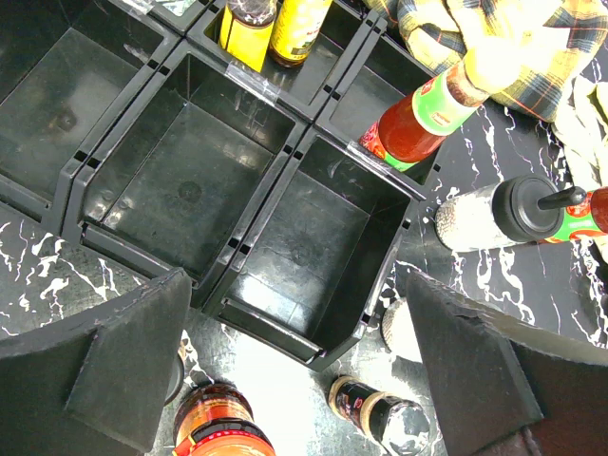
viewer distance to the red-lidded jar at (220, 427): 0.214m.
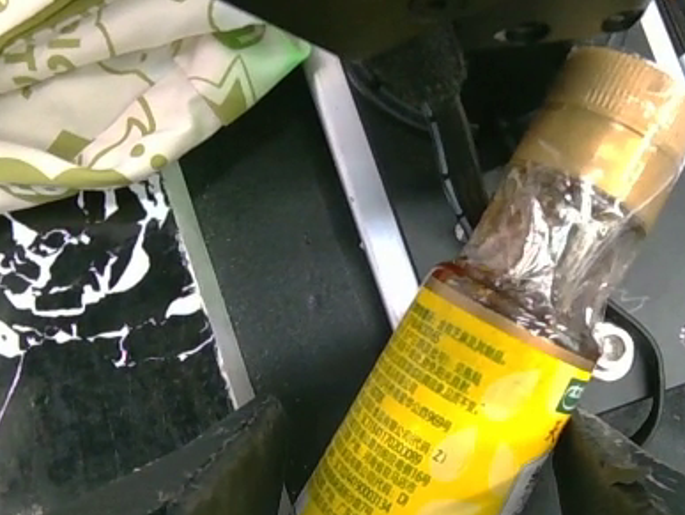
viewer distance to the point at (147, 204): 0.187m.
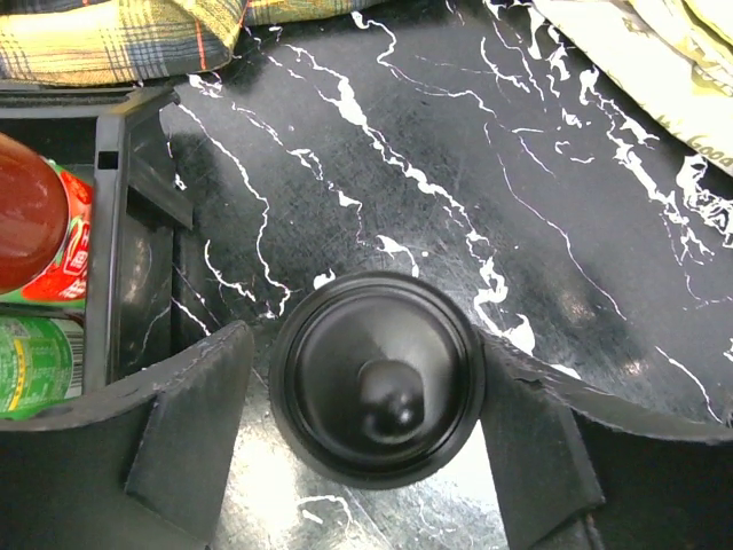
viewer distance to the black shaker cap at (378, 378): 0.112m.
